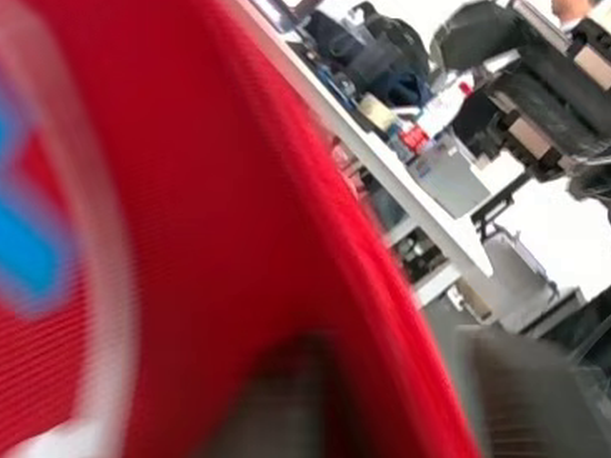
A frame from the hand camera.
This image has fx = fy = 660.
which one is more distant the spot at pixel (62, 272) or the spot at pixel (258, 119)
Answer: the spot at pixel (62, 272)
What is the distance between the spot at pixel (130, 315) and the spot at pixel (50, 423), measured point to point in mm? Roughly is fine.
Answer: 20 mm
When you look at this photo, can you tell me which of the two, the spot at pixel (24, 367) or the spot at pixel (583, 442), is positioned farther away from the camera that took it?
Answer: the spot at pixel (24, 367)
